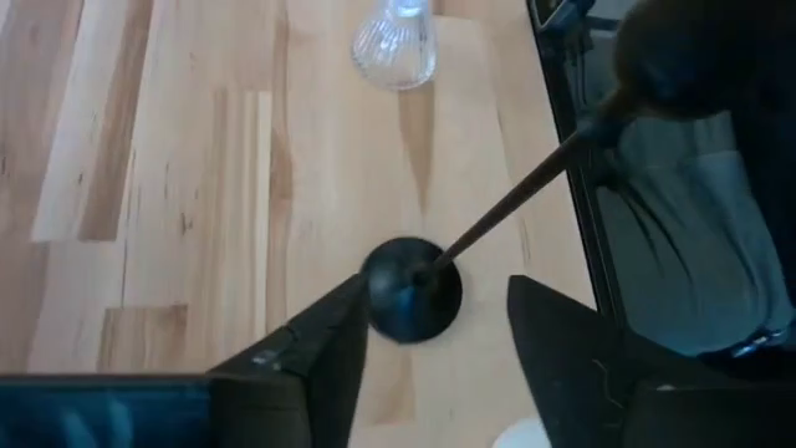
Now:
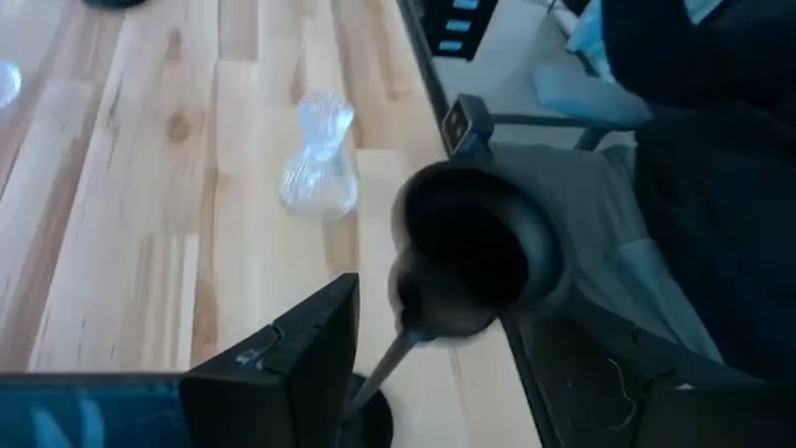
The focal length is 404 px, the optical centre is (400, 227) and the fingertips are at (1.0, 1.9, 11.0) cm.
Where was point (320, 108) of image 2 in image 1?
out of view
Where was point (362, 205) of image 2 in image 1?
[439, 78]
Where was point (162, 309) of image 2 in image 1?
[239, 161]
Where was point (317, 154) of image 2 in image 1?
[402, 6]
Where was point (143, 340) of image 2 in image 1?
[223, 188]
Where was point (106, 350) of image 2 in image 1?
[190, 193]
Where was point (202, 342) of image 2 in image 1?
[279, 197]
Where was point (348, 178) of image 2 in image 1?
[428, 45]
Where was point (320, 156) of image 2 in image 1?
[405, 8]
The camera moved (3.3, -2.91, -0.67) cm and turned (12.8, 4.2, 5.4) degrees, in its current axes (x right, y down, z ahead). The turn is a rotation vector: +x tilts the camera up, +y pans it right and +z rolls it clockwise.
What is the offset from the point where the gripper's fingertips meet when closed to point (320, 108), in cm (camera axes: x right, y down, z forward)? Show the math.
Match in image 1: out of view, so can't triangulate
Estimated depth ≈ 29.0 cm
Right of the camera = (x - centre x) * depth / focal length = (320 - 400) * 29.0 / 404 = -5.7 cm
Down from the camera = (y - centre y) * depth / focal length = (108 - 227) * 29.0 / 404 = -8.5 cm
From the fingertips = (right, down, depth) - fingertips = (-5.7, -8.5, 29.0) - (1.0, 1.9, 11.0) = (-6.7, -10.4, 18.0) cm
Would closing now pinch that exact spot? no
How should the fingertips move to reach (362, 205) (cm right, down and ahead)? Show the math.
Match in image 1: (439, 78)
Lens distortion: small
With the camera's turn undone = (439, 78) rotated by (-12.8, -4.2, -5.4) degrees = (399, 173)
Disparity in x = 399 - 362 = 37 px
Pixels from centre = 399 - 400 = -1 px
Depth = (focal length * move right - pixels from centre * move ahead) / disparity = (404 * 3.3 - (-1) * (-0.67)) / 37 = (1333.2 - 0.67) / 37 = 1332.53 / 37 = 36.0 cm
Right of the camera = (x - centre x) * depth / focal length = (362 - 400) * 36.0 / 404 = -3.4 cm
Down from the camera = (y - centre y) * depth / focal length = (205 - 227) * 36.0 / 404 = -2.0 cm
From the fingertips = (right, down, depth) - fingertips = (-3.4, -2.0, 36.0) - (1.0, 1.9, 11.0) = (-4.4, -3.9, 25.0) cm
Would closing now pinch that exact spot? no
